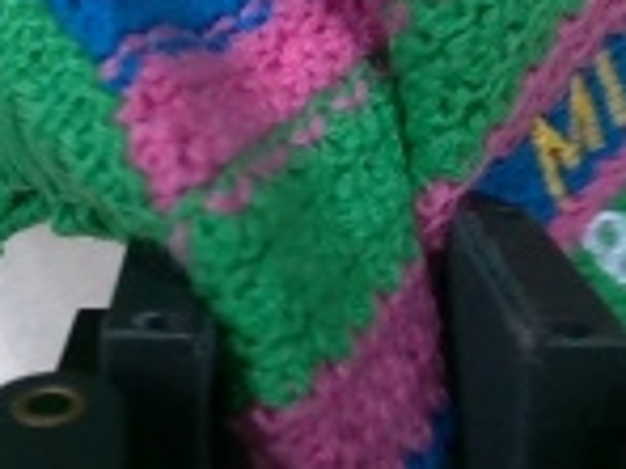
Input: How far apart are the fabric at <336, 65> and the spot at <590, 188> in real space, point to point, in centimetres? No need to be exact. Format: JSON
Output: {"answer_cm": 4}
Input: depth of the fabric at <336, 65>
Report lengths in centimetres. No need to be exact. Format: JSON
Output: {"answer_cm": 9}
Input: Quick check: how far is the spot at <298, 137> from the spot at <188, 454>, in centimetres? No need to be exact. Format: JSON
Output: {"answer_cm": 3}
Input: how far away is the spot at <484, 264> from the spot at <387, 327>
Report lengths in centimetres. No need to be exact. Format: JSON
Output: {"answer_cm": 1}
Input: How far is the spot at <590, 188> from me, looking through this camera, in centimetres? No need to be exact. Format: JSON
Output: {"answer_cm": 11}
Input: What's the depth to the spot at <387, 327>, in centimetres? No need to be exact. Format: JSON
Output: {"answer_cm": 9}
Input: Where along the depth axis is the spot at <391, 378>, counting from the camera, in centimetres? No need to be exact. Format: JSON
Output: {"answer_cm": 9}
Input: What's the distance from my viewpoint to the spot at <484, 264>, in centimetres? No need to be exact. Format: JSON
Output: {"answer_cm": 8}
